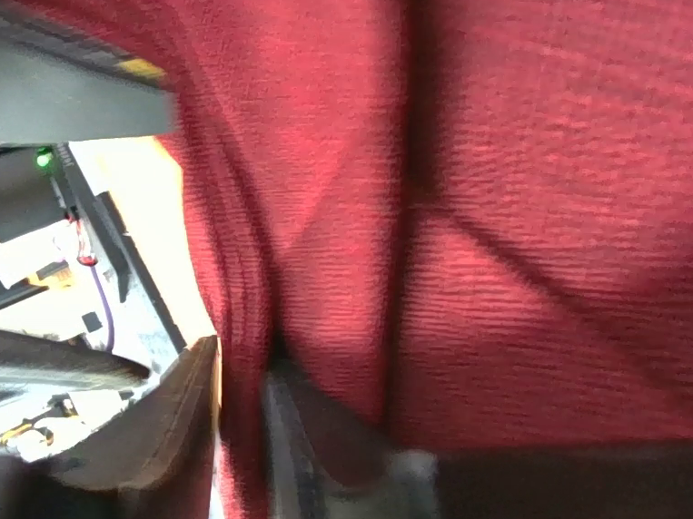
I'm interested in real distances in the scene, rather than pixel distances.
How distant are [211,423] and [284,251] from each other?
0.040 meters

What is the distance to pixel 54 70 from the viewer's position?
0.365 ft

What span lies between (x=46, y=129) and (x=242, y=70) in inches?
2.24

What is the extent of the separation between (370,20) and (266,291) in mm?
56

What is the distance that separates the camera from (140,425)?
0.265 feet

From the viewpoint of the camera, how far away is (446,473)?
0.039m

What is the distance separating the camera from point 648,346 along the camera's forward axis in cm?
7.0

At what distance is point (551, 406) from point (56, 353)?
78 mm

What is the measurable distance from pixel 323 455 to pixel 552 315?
0.110 feet

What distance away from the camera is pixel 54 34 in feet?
0.361

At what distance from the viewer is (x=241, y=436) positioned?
11.8cm

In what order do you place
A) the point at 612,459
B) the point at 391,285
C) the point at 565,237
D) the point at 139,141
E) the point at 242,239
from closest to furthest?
the point at 612,459 < the point at 565,237 < the point at 391,285 < the point at 242,239 < the point at 139,141

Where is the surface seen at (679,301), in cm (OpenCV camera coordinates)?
(3.4, 0.5, 6.7)

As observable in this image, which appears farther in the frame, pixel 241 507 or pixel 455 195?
pixel 241 507

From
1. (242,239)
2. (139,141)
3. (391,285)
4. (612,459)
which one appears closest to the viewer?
(612,459)

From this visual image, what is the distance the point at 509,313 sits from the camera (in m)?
0.082

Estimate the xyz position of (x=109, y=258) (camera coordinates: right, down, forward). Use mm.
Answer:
(-156, -1, 366)

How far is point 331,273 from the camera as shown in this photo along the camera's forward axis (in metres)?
0.104

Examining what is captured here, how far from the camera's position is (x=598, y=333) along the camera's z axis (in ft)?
0.244

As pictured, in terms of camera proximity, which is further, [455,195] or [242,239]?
[242,239]

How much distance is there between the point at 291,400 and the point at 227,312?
0.029m

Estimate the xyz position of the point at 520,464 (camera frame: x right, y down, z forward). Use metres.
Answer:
(0.010, 0.012, 0.035)

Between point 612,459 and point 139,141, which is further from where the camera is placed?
point 139,141
